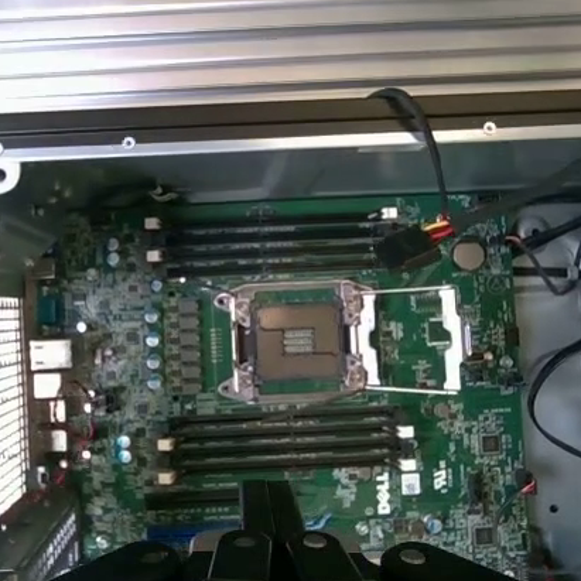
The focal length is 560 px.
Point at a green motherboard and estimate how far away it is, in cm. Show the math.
Pixel: (249, 345)
Opposite edges: (75, 397), (519, 384)
Apparent size = √((519 - 75)² + (397 - 384)²) = 444 px
Actual size ≈ 28.1 cm
Distance = focal length · actual size / apparent size = 560 · 28.1 / 444 = 35.4 cm
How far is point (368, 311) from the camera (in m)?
0.35
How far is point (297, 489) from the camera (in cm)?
35.4
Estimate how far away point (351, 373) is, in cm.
35.2
